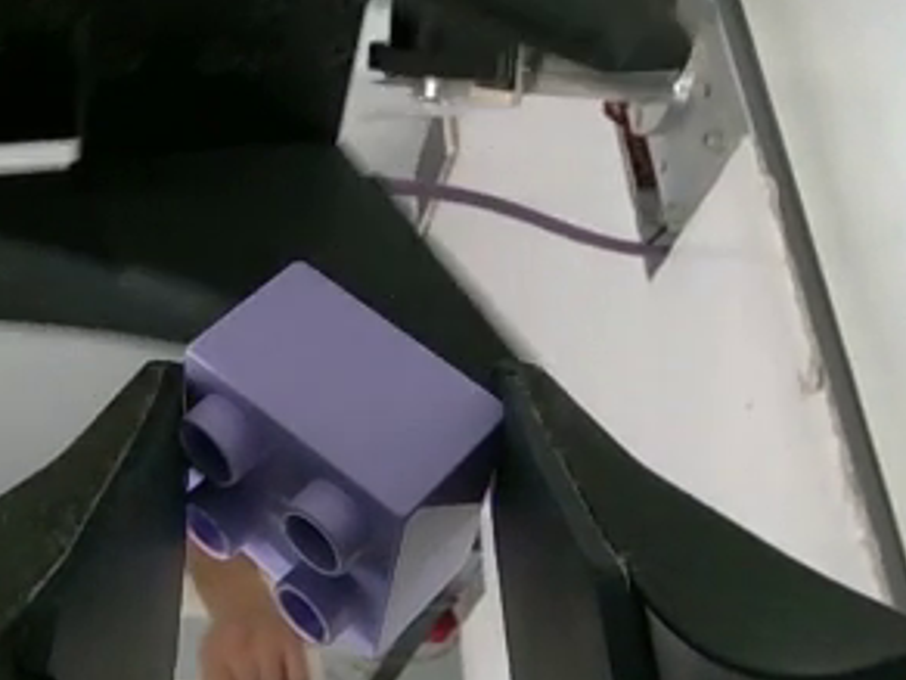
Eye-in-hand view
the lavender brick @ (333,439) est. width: 3.9cm.
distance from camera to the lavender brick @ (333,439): 12.6cm.
